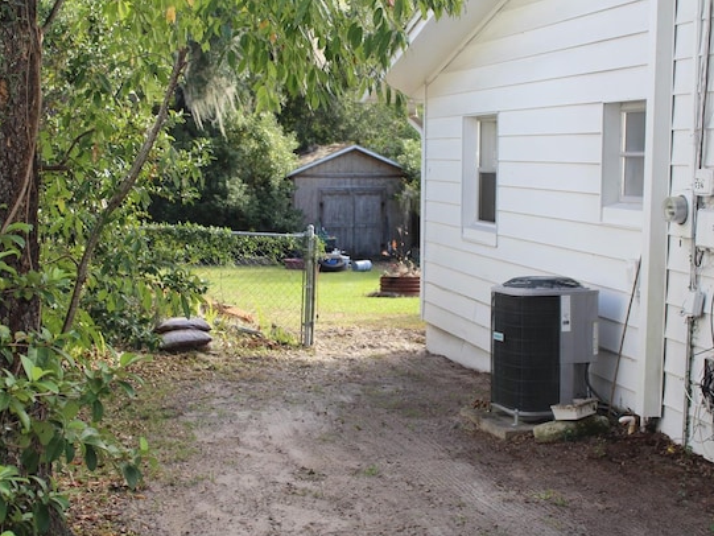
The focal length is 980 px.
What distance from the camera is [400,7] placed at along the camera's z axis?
501cm

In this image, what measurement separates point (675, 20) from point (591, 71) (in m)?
1.25

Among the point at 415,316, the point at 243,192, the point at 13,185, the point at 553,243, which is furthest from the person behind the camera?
the point at 243,192

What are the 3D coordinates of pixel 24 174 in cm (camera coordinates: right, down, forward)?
(-143, -40, 421)

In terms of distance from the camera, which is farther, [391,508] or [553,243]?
[553,243]

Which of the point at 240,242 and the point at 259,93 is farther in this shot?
the point at 240,242

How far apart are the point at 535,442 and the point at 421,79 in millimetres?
6071

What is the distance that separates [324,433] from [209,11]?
3.84 metres

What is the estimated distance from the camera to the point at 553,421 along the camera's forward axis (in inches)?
290

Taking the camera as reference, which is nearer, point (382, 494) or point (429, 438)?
point (382, 494)

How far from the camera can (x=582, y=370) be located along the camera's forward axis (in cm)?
762

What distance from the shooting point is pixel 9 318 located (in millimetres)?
4165

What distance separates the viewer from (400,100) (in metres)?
5.53

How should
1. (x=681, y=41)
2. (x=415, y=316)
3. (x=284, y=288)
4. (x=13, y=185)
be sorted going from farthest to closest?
(x=284, y=288) → (x=415, y=316) → (x=681, y=41) → (x=13, y=185)

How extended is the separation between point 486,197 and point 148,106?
17.7ft

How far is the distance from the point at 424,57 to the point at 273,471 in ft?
19.8

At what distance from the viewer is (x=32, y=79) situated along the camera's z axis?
4288mm

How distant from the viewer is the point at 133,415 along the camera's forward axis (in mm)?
8162

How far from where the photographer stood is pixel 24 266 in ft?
14.2

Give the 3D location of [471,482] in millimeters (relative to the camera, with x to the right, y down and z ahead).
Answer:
(757, 1414, 6423)

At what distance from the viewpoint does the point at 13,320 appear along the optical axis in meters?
4.19

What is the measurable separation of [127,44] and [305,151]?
28.9 metres

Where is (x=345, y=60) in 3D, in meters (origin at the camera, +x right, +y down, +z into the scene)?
(-0.07, -1.15, 5.38)
